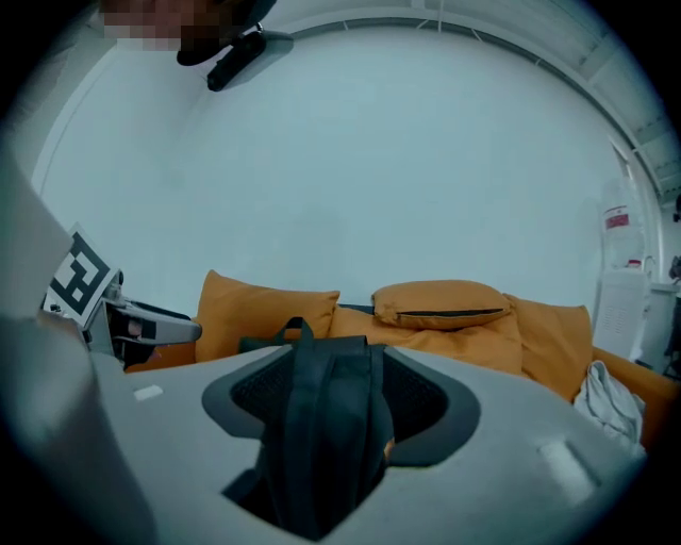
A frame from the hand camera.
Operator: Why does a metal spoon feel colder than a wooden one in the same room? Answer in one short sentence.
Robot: Metal conducts heat away from your hand faster than wood does.
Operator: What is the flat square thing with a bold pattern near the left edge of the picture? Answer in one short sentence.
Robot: It is a black-and-white visual marker tag.
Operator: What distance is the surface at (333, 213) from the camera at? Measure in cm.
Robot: 53.4 centimetres
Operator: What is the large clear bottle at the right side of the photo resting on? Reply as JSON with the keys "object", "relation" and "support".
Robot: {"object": "large clear bottle", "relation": "on", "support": "white water dispenser"}
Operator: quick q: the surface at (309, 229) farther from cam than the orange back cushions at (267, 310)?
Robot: yep
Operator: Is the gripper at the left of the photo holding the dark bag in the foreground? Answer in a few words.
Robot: No, not holding it
